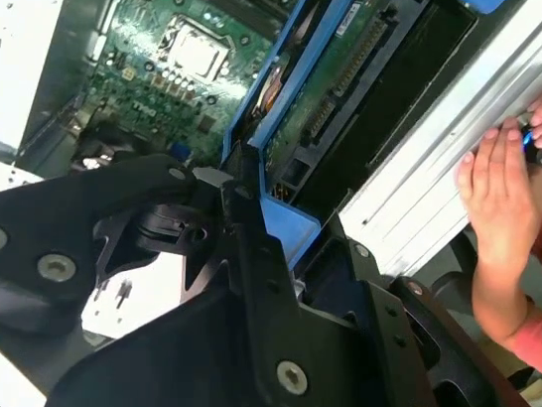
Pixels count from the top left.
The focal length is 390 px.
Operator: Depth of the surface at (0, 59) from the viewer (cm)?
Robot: 27.1cm.
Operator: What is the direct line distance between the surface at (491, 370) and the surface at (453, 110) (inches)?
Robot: 17.9in.
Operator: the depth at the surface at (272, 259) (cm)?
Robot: 9.2cm.
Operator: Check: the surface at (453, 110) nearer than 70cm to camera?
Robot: Yes.
